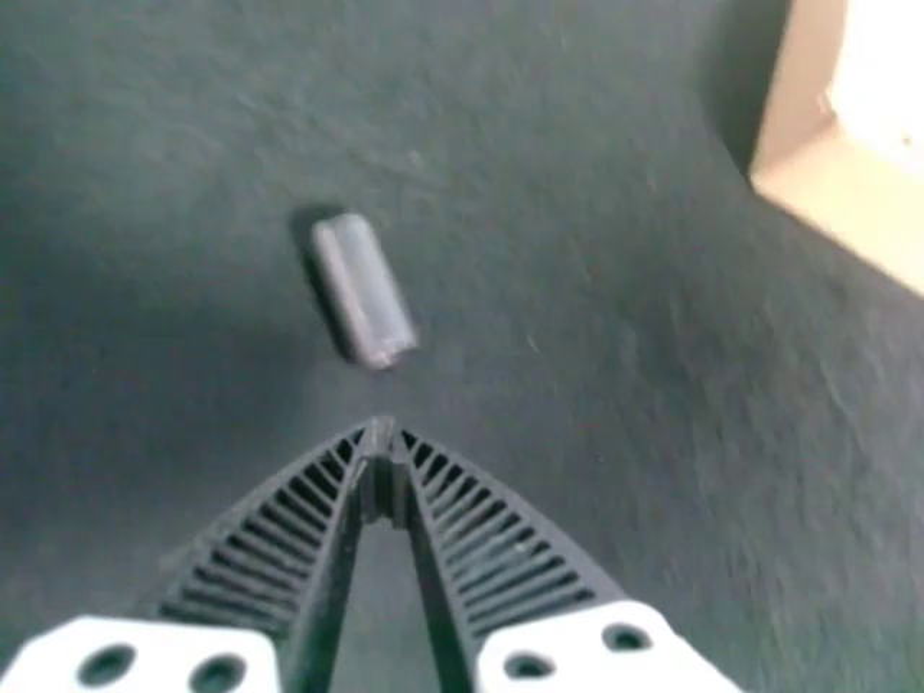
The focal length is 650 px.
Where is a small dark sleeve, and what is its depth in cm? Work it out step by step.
Position in the image: (364, 289)
Opposite edges: (332, 219), (393, 366)
Size in pixels = √((393 - 332)² + (366 - 219)²) = 159 px
Actual size ≈ 3.8 cm
Depth = focal length × actual size / size in pixels = 650 × 3.8 / 159 = 15.5 cm
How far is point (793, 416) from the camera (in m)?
0.20
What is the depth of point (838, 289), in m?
0.21
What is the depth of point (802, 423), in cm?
19.6
